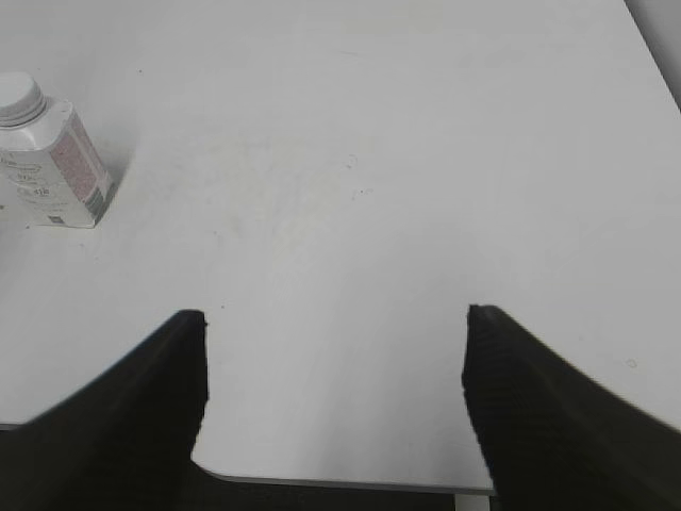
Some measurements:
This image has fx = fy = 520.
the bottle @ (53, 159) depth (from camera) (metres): 0.376
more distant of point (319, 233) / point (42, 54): point (42, 54)
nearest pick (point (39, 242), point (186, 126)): point (39, 242)
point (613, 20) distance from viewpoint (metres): 0.614
